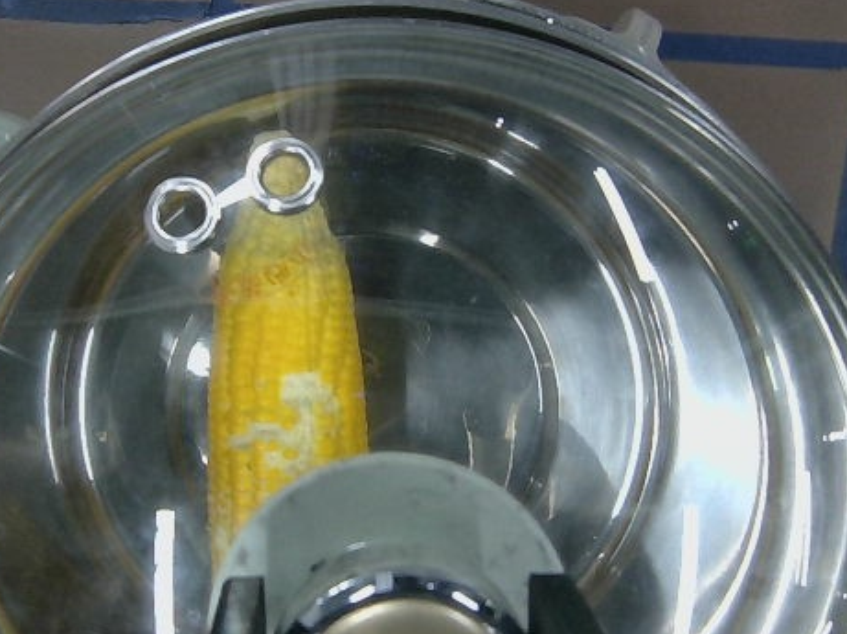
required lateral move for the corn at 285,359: Left.
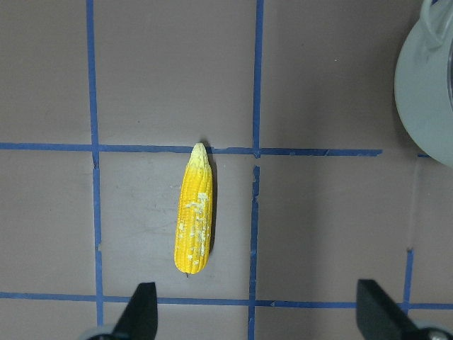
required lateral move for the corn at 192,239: Left.
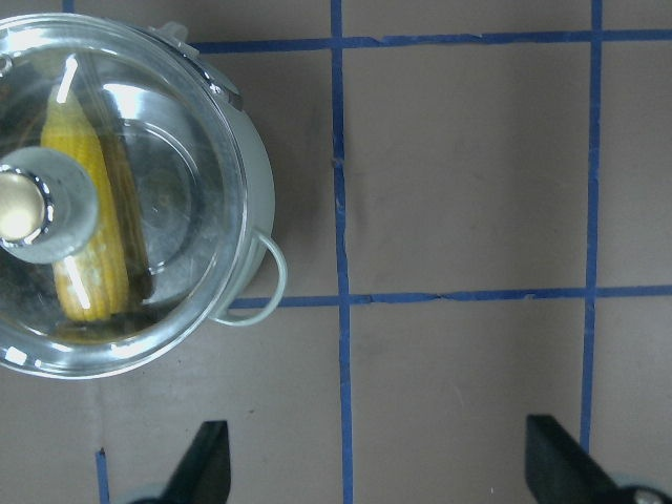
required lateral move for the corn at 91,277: Left.
